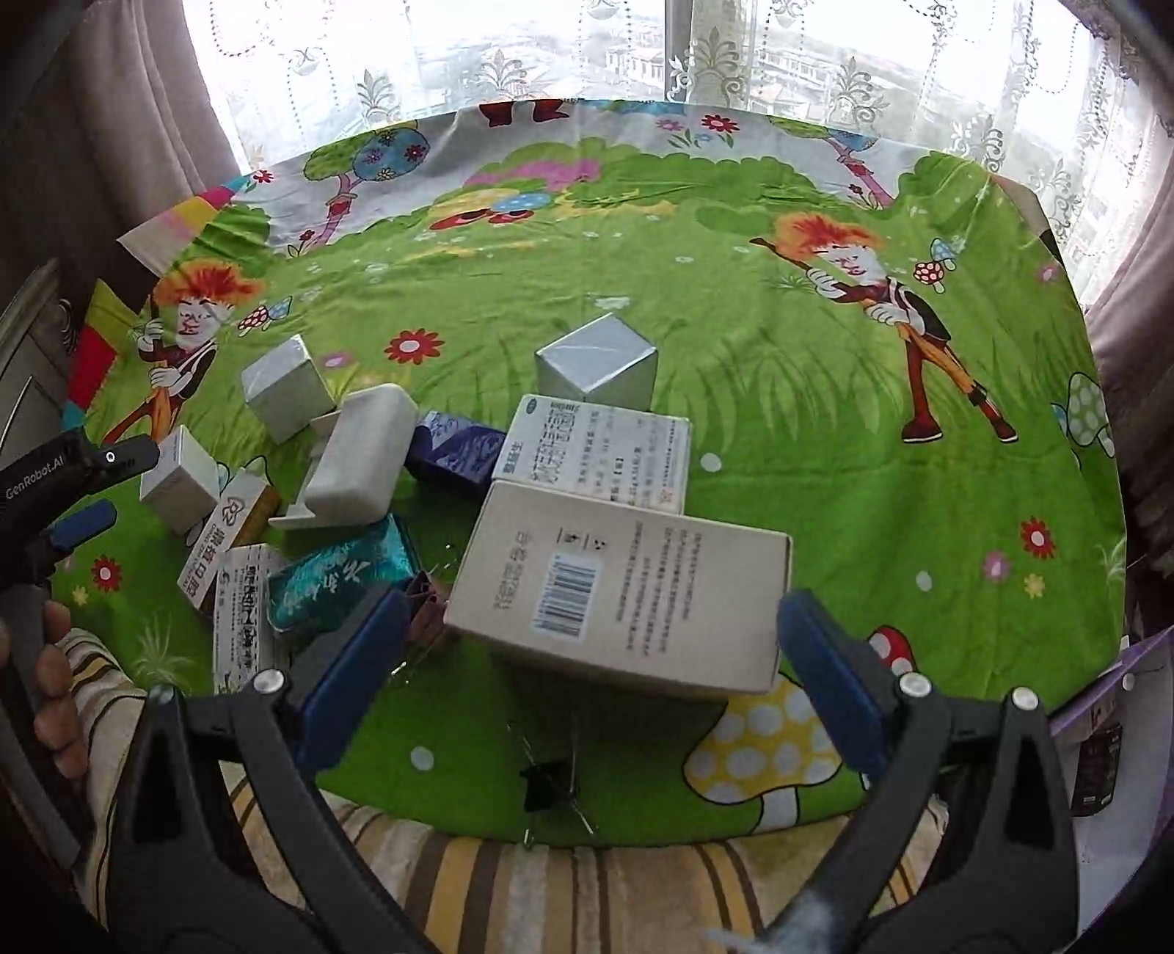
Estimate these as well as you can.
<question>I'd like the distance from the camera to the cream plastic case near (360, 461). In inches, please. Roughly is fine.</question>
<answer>In camera coordinates, the cream plastic case near (360, 461) has a depth of 6 in.</answer>
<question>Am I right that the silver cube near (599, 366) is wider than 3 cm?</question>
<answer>yes</answer>
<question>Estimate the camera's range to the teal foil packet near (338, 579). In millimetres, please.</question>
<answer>The range from the camera to the teal foil packet near (338, 579) is 151 mm.</answer>
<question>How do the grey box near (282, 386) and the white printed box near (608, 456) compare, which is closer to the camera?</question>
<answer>Between the grey box near (282, 386) and the white printed box near (608, 456), the lens is nearest to the white printed box.</answer>
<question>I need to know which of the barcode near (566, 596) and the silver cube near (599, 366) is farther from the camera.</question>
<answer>Of the two, the barcode near (566, 596) and the silver cube near (599, 366), the farther is the silver cube.</answer>
